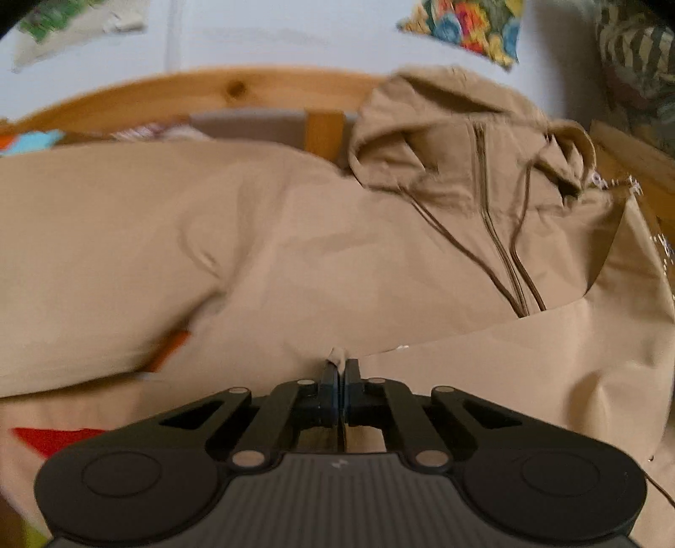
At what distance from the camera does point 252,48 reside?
1.052ft

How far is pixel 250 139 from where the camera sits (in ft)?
1.140

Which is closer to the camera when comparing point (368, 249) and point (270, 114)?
point (368, 249)

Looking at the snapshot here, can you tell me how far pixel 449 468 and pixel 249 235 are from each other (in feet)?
0.622

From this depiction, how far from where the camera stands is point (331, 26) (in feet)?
1.055

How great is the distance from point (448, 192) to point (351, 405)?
26.6cm

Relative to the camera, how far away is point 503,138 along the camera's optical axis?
27.7cm

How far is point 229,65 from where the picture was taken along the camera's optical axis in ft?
1.072

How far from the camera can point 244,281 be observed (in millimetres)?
180

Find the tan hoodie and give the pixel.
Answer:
(295, 253)

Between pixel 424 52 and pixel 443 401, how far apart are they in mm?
495

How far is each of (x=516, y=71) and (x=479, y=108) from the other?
233 millimetres

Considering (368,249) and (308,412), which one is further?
(368,249)

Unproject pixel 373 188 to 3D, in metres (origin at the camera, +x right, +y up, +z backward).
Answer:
(0.033, 0.103, -0.300)

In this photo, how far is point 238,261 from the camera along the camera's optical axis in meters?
0.190

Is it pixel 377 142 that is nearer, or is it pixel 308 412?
pixel 308 412

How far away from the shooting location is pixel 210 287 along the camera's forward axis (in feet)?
0.557

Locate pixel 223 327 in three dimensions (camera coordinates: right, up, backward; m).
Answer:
(-0.064, -0.020, -0.161)
